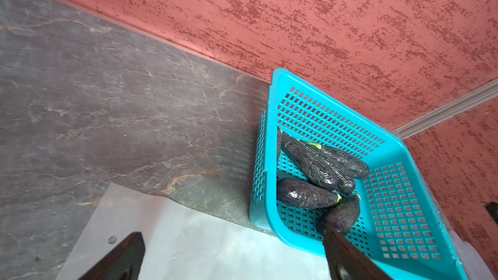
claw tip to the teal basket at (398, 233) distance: 0.408 m
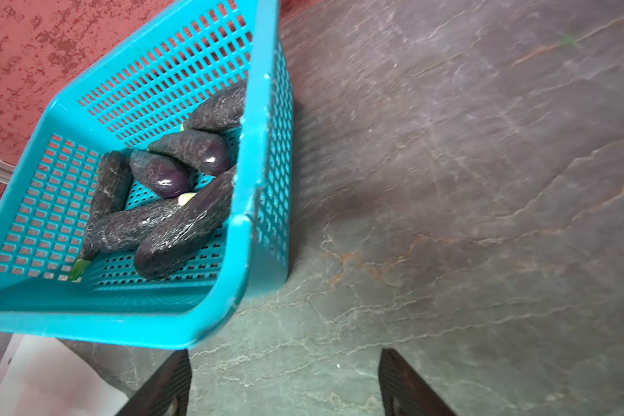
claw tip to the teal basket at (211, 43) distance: 0.270 m
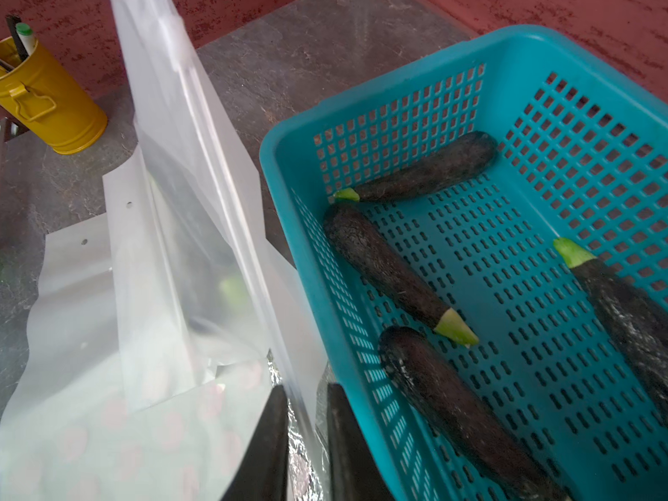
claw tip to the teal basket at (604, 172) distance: 0.280 m
